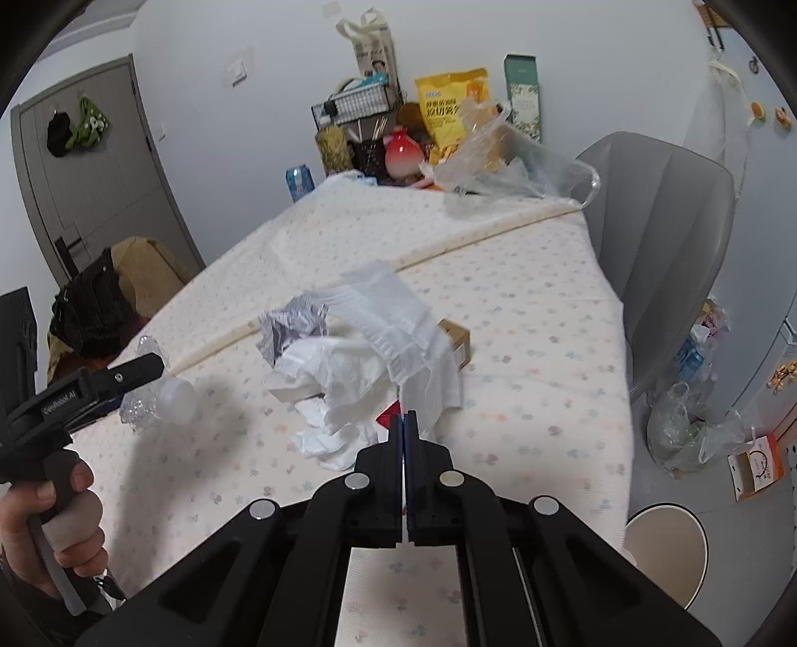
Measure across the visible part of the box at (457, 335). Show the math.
Actual span ~ 3.6 cm
Endpoints: (450, 320), (469, 361)
Span in the image = sqrt((469 - 450)**2 + (361 - 320)**2) = 45 px
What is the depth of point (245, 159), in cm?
108.0
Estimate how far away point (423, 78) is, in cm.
56.7
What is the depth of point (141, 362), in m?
0.150
